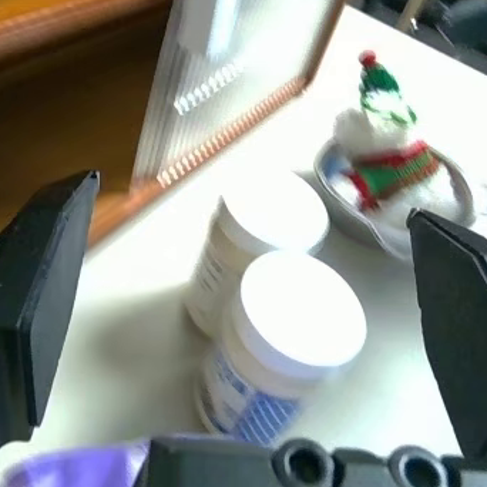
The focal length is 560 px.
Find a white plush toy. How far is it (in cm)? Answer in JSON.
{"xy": [398, 177], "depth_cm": 41.0}
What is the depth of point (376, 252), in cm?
43.2
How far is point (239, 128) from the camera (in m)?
0.460
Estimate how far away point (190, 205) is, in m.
0.391
